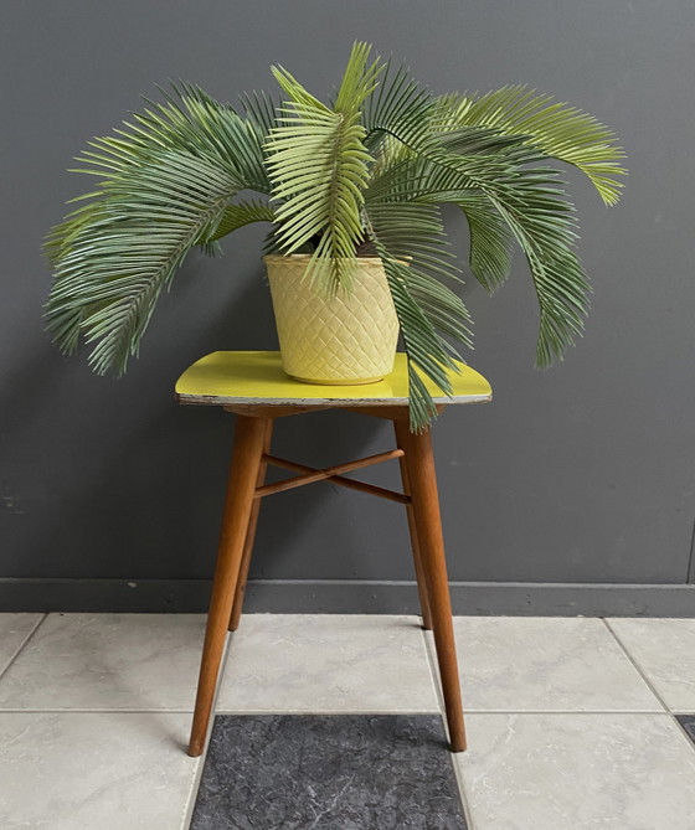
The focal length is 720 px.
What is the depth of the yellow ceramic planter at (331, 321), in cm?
101.3
